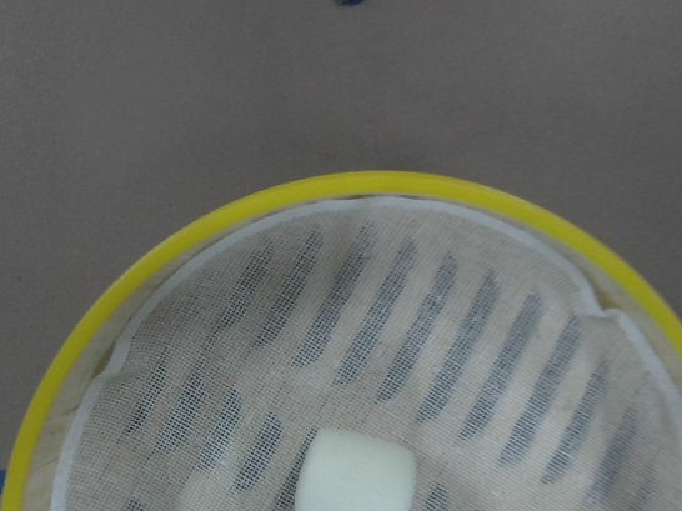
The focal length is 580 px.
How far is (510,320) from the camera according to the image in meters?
0.20

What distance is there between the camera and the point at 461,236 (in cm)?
19.1

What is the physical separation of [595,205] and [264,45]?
0.477 ft

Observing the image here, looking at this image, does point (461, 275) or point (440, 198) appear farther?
point (461, 275)

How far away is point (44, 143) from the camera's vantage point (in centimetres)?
24.1

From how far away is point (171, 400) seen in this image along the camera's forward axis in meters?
0.21

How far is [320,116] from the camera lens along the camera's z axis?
0.23 metres

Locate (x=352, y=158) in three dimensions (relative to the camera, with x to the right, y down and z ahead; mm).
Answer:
(5, -39, 231)

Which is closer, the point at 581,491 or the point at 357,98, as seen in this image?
the point at 581,491

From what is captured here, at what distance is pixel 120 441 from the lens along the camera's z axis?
0.20 m

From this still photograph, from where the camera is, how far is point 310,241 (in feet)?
0.65

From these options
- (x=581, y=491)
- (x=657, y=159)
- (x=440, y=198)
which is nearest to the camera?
(x=440, y=198)

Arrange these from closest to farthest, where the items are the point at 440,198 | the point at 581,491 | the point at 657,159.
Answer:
the point at 440,198
the point at 581,491
the point at 657,159

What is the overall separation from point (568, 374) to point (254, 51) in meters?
0.17

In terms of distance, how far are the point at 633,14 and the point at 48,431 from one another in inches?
10.07

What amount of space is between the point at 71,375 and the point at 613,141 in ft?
0.69

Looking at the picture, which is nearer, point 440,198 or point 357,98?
point 440,198

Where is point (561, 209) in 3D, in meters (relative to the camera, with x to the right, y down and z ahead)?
(0.086, -0.018, 0.224)

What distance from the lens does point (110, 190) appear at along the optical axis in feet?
0.78

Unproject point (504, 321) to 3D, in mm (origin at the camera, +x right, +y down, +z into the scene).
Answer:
(56, 23, 198)

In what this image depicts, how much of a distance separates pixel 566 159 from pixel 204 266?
0.469ft

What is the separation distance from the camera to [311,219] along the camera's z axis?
19.3 centimetres

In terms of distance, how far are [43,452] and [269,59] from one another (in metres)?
0.16
